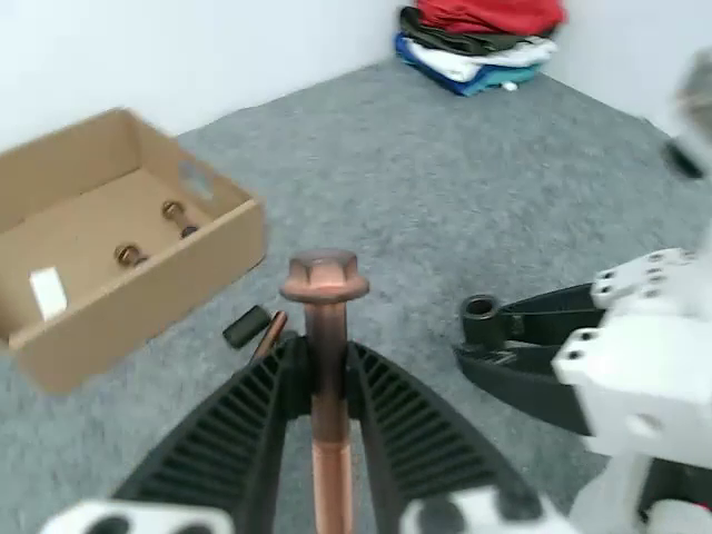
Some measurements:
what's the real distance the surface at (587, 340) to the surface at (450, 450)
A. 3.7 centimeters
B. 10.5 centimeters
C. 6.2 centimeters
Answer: B. 10.5 centimeters
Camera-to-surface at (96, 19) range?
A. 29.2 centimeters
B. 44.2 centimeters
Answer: B. 44.2 centimeters
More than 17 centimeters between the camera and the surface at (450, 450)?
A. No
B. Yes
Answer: A. No
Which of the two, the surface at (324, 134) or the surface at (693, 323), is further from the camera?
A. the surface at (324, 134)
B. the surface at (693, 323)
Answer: A. the surface at (324, 134)
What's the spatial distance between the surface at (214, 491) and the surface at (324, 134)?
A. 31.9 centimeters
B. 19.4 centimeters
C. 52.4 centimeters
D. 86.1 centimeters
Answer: C. 52.4 centimeters
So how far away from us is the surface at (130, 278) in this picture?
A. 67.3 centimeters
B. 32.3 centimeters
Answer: B. 32.3 centimeters
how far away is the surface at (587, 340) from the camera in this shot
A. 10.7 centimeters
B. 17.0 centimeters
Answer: B. 17.0 centimeters
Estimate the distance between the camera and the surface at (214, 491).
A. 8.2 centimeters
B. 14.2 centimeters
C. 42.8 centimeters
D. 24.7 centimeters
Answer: A. 8.2 centimeters
